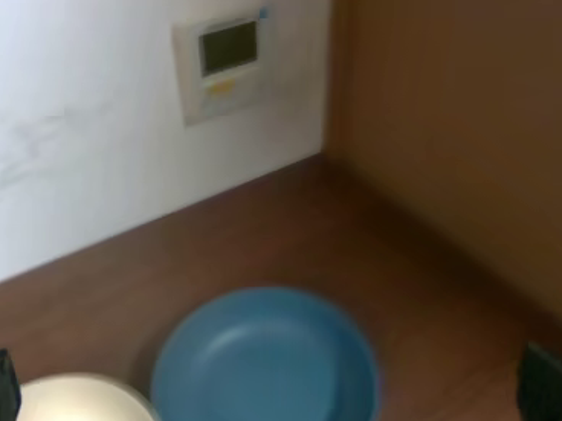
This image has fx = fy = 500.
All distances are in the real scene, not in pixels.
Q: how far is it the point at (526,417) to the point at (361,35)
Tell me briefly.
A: Estimated: 615mm.
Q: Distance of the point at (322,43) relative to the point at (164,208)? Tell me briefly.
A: About 316mm.
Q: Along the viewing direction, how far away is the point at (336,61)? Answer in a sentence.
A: The camera is 696mm from the point at (336,61).
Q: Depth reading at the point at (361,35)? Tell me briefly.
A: Roughly 642mm.
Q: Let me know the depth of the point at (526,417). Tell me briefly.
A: 90mm from the camera.
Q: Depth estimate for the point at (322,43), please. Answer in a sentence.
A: It's roughly 681mm from the lens.
